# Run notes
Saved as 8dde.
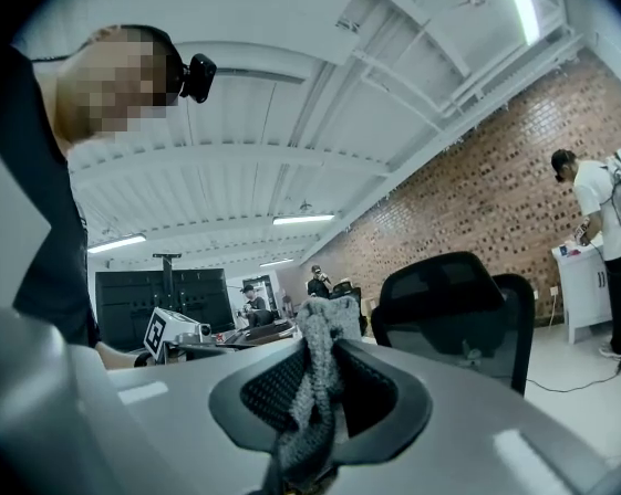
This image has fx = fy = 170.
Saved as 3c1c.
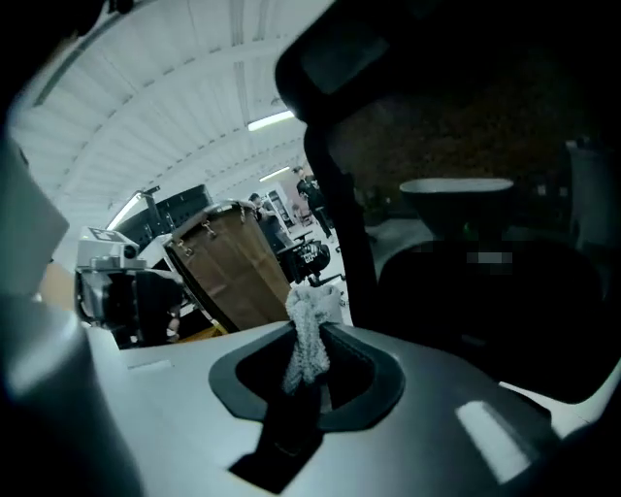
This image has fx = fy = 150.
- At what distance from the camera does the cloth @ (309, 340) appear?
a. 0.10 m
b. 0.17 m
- a. 0.10 m
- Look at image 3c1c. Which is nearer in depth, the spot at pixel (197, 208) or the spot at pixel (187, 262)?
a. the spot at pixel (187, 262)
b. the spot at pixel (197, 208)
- a. the spot at pixel (187, 262)
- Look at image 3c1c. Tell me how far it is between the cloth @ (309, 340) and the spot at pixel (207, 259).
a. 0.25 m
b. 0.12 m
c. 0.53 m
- c. 0.53 m
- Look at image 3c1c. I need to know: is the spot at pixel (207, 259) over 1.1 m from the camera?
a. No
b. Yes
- a. No
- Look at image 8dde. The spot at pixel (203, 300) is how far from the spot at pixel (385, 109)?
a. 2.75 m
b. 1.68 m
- a. 2.75 m
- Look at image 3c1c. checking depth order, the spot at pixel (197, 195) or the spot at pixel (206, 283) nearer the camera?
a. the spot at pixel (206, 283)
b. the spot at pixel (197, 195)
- a. the spot at pixel (206, 283)
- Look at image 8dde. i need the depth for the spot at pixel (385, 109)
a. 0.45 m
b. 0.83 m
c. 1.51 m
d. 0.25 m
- c. 1.51 m
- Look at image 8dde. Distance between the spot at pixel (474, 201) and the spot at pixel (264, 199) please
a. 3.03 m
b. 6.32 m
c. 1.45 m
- a. 3.03 m
